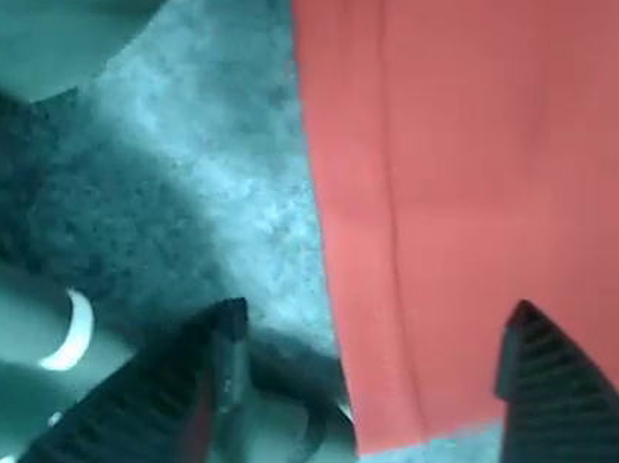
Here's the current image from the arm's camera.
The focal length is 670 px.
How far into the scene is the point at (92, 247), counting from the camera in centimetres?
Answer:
14.3 cm or so.
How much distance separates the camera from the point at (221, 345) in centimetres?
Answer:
I'd estimate 11.6 cm.
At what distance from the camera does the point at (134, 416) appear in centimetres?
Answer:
It's roughly 9.7 cm from the lens.
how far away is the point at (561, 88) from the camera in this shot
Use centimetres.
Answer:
Close to 13.4 cm.
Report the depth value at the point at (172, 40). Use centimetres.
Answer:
About 11.3 cm from the camera.
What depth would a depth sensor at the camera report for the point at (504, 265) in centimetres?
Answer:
15.7 cm from the camera.
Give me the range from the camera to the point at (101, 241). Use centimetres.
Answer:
The point at (101, 241) sits about 14.2 cm away.
